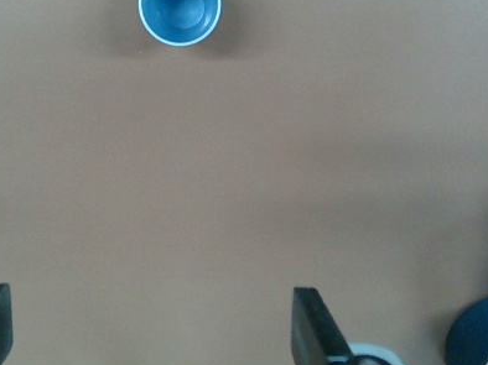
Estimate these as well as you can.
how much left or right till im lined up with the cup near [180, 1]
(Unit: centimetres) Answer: 0.6 cm to the right
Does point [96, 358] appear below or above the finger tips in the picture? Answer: below
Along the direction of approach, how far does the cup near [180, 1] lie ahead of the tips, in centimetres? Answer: 41.0 cm
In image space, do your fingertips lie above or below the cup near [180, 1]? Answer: below
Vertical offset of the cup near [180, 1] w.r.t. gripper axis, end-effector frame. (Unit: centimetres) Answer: 15.5 cm up
